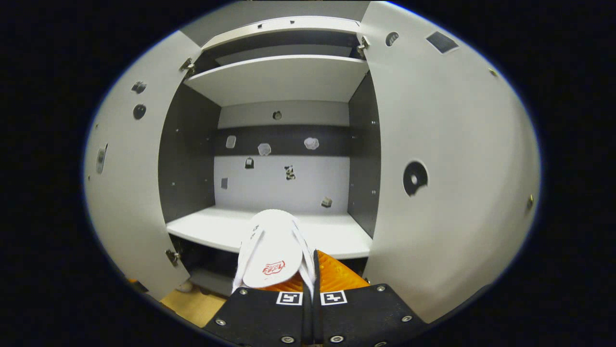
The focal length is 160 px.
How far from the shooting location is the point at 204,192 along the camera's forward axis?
452 millimetres

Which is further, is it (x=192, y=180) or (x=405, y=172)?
(x=192, y=180)

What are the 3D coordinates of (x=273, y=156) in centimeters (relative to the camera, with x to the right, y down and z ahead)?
(-12.1, -8.1, 51.1)

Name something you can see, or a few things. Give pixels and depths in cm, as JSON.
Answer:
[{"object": "shelf", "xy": [337, 236], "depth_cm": 32.6}]

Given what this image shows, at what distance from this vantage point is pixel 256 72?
29.0 centimetres

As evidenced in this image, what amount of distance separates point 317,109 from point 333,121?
0.075 metres

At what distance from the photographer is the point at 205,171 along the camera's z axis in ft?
1.486

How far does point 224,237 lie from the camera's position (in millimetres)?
274

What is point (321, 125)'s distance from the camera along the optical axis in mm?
499

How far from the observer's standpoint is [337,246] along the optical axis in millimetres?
277

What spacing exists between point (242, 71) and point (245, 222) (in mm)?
459

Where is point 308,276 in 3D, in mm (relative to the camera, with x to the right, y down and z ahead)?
(0, 83, 92)

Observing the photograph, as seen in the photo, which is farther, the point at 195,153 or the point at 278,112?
the point at 278,112

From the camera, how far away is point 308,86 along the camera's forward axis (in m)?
0.387

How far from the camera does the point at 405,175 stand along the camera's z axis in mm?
161

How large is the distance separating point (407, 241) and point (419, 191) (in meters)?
0.070

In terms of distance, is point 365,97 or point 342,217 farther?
point 342,217

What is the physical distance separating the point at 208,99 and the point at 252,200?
17.82 inches
